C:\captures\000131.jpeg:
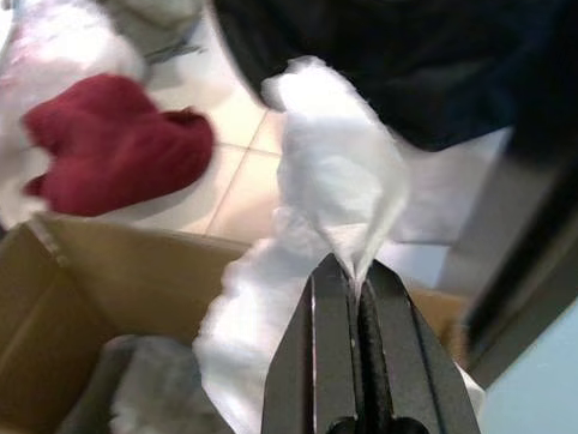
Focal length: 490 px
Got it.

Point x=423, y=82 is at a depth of 48.8 cm.
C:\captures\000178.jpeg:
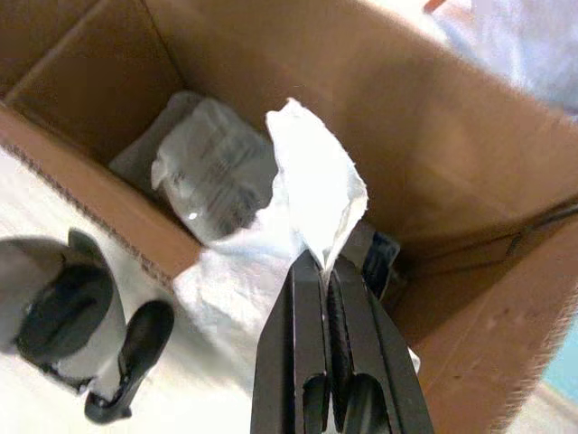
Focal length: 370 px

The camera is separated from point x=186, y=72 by 47.0 cm.
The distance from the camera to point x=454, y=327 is 27.1 cm.
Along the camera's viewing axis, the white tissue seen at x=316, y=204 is 10.0 cm out.
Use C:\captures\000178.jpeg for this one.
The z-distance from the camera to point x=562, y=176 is 21.8 cm.
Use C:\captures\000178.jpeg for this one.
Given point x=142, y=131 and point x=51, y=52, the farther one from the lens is point x=142, y=131.
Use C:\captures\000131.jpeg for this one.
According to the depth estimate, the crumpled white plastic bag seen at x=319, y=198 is 10.4 cm from the camera.
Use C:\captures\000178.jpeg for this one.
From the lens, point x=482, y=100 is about 21.4 cm away.
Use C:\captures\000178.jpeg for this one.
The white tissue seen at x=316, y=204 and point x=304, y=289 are 2.6 cm apart.
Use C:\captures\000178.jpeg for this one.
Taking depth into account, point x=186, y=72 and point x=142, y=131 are 9.5 cm apart.
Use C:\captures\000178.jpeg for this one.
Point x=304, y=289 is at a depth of 8.3 cm.
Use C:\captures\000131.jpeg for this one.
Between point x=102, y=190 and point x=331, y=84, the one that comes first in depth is point x=331, y=84.
